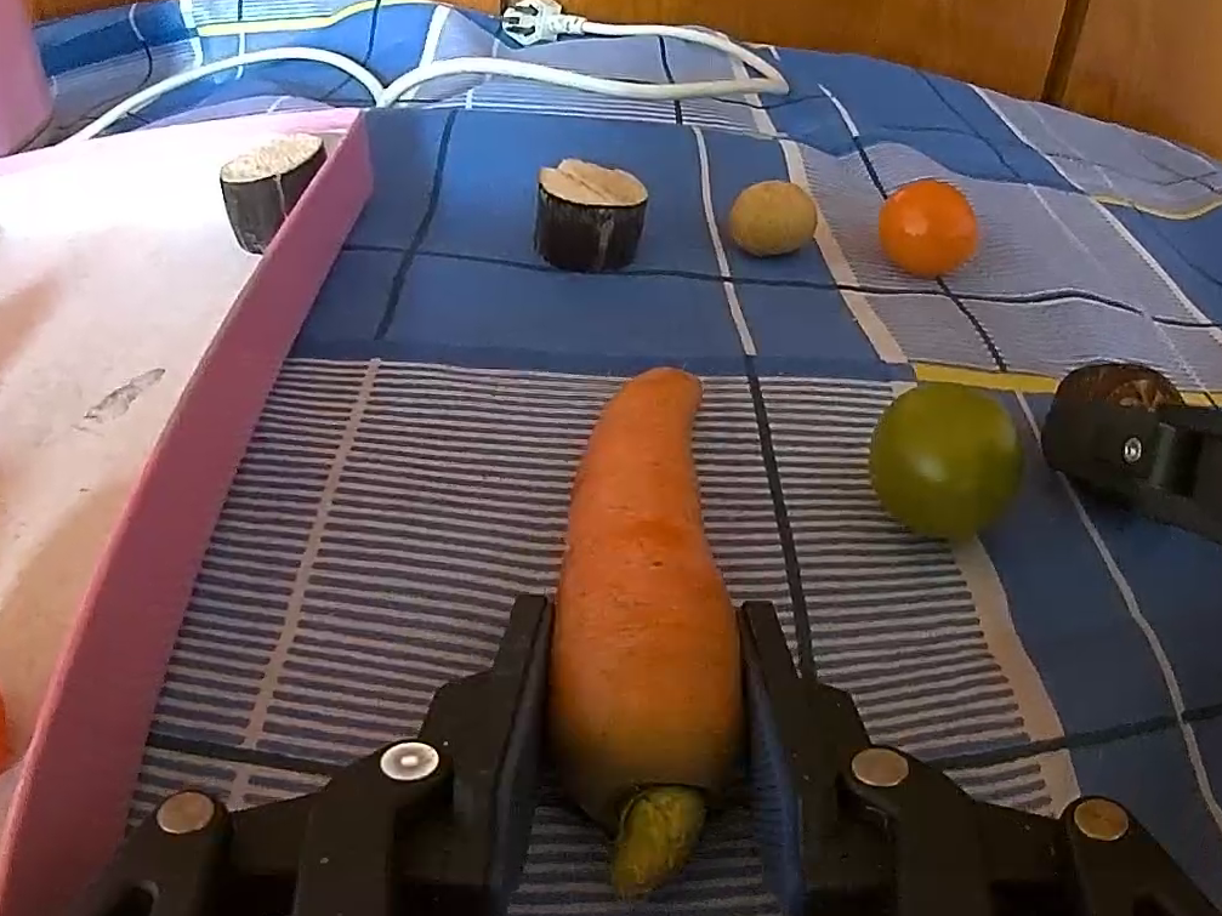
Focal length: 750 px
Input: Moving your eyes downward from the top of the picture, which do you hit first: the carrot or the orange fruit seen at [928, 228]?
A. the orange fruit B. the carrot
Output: A
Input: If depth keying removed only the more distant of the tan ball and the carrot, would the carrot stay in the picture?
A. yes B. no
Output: A
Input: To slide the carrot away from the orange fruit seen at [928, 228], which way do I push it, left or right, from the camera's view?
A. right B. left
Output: B
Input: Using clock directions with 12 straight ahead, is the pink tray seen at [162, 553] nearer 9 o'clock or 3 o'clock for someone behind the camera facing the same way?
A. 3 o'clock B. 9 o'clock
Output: B
